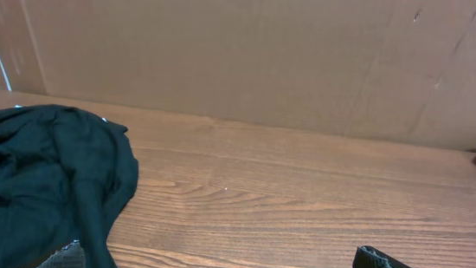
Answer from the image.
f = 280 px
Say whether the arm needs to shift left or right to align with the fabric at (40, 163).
Left

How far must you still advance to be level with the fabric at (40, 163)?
233 mm

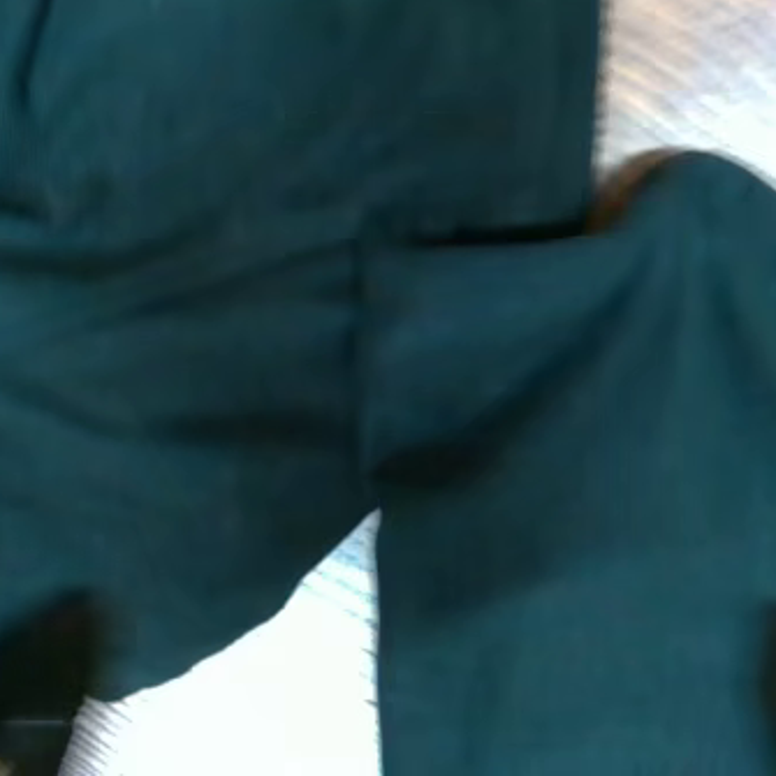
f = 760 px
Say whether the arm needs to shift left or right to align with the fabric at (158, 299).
Left

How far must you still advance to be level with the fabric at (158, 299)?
104 mm

